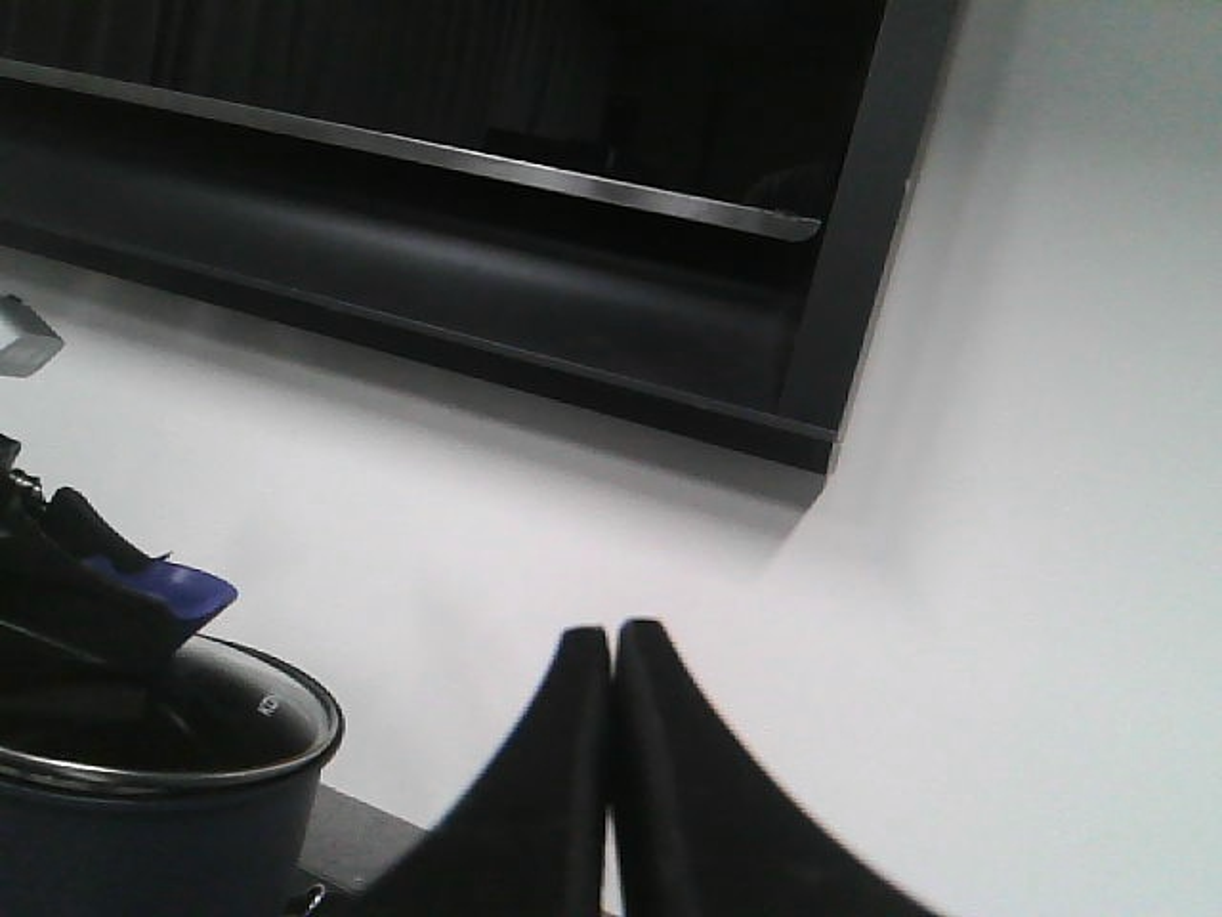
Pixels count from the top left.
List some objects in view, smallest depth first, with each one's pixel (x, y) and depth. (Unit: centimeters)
- dark gray pot: [111, 807]; 31.0 cm
- black wall shelf: [732, 339]; 56.7 cm

